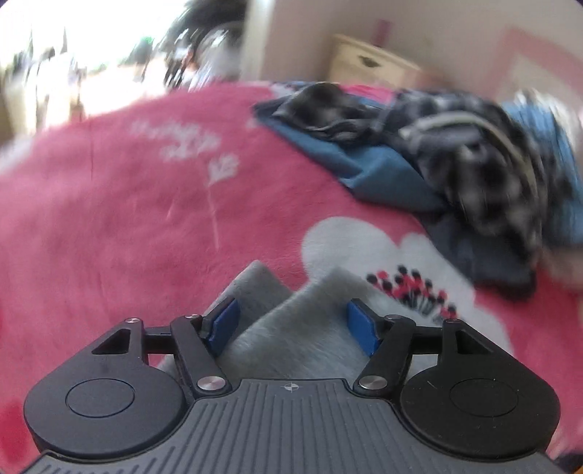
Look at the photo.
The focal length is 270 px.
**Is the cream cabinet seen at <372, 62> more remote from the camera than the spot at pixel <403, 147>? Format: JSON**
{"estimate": true}

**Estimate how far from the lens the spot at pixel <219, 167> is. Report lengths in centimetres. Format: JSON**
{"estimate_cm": 27.1}

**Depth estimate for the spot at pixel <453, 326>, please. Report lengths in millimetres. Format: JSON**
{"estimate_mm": 86}

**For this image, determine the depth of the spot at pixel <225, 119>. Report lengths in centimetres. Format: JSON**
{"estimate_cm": 33.6}

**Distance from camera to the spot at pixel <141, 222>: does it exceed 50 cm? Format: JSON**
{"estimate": false}

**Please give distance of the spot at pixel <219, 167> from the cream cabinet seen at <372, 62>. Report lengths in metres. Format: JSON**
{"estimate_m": 1.208}

